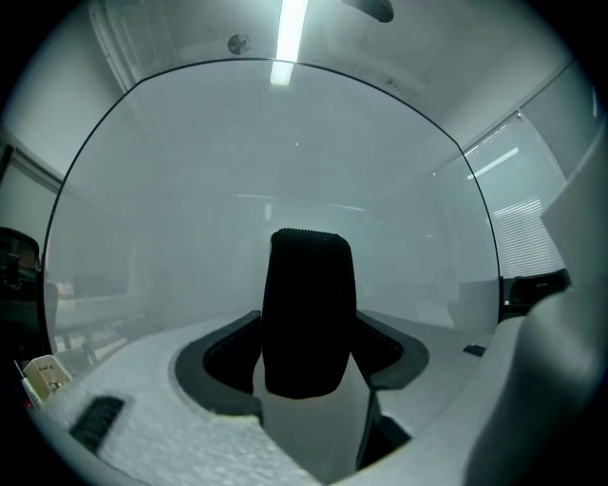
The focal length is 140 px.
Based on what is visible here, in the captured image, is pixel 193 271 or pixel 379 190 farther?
pixel 379 190

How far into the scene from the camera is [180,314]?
0.077 metres

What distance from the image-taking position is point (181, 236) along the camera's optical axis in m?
0.088

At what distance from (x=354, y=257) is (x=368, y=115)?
0.248 metres

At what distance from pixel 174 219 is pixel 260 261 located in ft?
0.258

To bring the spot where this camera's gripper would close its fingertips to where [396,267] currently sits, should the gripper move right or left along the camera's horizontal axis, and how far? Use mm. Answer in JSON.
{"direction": "right", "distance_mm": 81}

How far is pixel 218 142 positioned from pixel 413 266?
23.6 centimetres

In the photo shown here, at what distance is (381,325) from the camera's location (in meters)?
0.078

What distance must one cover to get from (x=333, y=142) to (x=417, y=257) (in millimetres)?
159

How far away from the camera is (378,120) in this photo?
188mm

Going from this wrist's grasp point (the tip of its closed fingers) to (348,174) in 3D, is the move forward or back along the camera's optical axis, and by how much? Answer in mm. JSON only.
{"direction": "forward", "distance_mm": 25}

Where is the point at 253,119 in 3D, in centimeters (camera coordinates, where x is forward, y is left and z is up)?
(12.7, 5.8, 14.0)

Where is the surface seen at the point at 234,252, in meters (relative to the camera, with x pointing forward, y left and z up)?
(0.096, 0.050, -0.008)

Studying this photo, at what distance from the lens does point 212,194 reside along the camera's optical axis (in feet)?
0.329

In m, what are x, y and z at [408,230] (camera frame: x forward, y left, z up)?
(0.139, -0.116, 0.013)

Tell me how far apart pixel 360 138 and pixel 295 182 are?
125 mm

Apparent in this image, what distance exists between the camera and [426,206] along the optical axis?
15.9cm

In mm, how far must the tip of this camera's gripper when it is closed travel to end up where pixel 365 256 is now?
61

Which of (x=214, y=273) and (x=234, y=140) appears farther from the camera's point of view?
(x=234, y=140)

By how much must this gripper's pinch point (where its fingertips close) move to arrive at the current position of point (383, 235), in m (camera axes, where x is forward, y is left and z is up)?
(0.018, -0.067, 0.060)

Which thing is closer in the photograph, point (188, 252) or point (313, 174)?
point (188, 252)

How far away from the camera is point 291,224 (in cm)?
10.9

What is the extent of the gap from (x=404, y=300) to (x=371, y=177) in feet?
0.435

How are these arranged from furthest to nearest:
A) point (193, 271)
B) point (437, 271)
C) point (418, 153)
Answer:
point (418, 153)
point (437, 271)
point (193, 271)

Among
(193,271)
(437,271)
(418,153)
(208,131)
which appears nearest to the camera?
(193,271)

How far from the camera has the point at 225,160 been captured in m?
0.109

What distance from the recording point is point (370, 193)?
13.6 cm
